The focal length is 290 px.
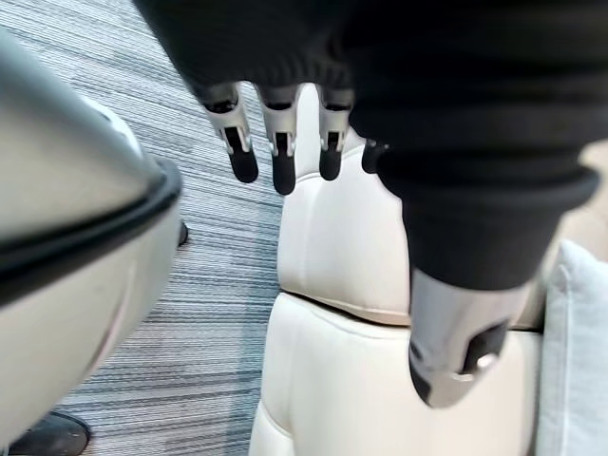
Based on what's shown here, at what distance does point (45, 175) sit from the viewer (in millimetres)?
77

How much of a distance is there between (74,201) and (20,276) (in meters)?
0.025

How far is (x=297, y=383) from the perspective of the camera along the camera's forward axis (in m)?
0.386

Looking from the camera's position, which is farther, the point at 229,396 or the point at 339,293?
the point at 229,396

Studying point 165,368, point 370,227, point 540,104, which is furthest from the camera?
point 165,368

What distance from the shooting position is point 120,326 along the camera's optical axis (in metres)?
0.105

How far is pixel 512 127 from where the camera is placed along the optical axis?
0.046m

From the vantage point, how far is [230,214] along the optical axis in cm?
62.0

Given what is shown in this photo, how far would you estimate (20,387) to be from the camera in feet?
0.249

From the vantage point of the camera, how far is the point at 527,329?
41.7 centimetres

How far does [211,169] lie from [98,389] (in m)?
0.444

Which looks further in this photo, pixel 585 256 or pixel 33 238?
pixel 585 256

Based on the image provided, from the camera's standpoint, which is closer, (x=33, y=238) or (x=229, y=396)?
(x=33, y=238)

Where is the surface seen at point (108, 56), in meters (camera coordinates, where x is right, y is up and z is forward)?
(-0.374, 0.329, 0.528)

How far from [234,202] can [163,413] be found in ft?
1.409

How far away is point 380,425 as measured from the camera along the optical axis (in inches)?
11.69

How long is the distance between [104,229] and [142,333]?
540mm

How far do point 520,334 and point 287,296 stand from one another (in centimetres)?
34.1

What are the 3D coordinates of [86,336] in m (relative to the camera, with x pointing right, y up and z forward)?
(-0.072, -0.032, 0.092)

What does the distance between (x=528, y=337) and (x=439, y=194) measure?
1.527 ft

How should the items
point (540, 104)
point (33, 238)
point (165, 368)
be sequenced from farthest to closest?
point (165, 368) > point (33, 238) > point (540, 104)

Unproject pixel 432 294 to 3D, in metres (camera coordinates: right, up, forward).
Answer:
(0.028, -0.014, 0.066)

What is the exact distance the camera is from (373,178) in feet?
1.061
